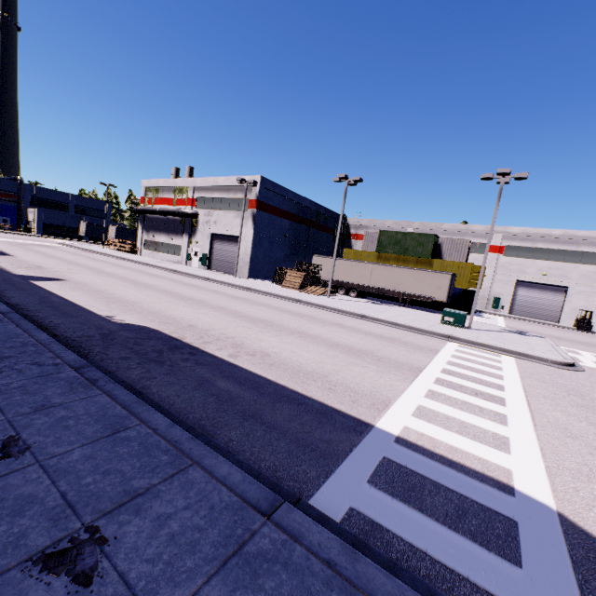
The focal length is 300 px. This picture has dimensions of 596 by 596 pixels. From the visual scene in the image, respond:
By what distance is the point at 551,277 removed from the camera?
35656 mm

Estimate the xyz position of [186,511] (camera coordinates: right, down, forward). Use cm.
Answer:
(-119, 228, 317)

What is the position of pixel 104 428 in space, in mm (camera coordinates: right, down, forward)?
(-2789, 1888, 4301)

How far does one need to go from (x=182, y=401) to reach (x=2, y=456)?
2.63 metres

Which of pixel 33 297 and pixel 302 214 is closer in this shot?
pixel 33 297

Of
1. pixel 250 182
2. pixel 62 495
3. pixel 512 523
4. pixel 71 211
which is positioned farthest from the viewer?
pixel 71 211

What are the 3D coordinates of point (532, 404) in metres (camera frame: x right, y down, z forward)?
(6.73, 3.06, 8.56)

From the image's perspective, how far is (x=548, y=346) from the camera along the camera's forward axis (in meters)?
17.4

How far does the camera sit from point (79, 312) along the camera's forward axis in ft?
35.7

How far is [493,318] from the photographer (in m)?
32.9

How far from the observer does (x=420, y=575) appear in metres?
3.15

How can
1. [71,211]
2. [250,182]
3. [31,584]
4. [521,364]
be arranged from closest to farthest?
[31,584], [521,364], [250,182], [71,211]

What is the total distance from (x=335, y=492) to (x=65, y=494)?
3.19 meters

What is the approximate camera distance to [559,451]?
6164mm

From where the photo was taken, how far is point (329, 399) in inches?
274

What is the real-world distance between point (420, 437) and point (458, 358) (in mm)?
7919

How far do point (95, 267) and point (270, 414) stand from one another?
24682 mm

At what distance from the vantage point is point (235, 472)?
3.80m

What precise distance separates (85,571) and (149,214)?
46212mm

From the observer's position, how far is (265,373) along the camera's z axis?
309 inches

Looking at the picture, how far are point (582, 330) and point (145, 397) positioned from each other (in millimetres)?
43279

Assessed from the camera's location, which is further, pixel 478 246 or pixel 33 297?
pixel 478 246
